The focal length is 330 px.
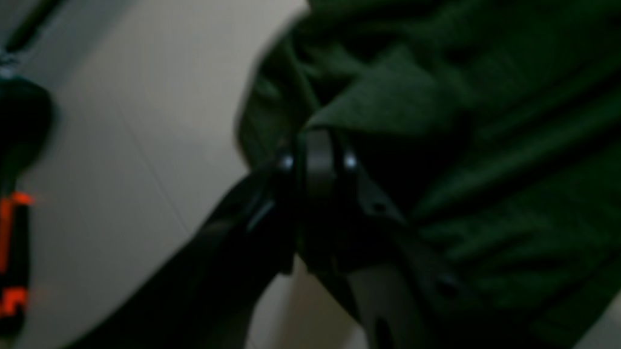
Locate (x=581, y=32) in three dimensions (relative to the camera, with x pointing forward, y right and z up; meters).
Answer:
(0.184, 0.153, 0.080)

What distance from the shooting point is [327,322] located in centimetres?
21.2

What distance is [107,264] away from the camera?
0.307 metres

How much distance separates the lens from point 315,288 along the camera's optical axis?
22.1 centimetres

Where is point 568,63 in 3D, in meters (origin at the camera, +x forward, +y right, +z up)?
(0.179, 0.142, 0.061)

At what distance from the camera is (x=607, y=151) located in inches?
6.84

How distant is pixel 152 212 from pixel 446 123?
0.832 feet

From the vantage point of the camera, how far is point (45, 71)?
423 mm

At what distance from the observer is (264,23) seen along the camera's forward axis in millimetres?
292

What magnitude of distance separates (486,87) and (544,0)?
6.6 centimetres

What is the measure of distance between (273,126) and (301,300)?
0.430 ft

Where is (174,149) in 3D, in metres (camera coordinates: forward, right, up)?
(0.302, -0.124, 0.022)

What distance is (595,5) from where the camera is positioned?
186 mm

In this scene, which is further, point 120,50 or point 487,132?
point 120,50

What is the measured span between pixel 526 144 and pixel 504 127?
0.56 inches

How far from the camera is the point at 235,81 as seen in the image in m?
0.292

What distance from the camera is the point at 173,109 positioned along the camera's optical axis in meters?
0.315

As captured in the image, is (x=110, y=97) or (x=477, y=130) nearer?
(x=477, y=130)

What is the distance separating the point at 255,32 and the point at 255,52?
19 millimetres

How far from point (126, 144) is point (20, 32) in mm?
279

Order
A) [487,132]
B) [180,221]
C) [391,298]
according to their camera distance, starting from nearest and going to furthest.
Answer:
1. [391,298]
2. [487,132]
3. [180,221]

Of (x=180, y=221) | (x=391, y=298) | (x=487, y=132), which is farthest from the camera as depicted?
(x=180, y=221)
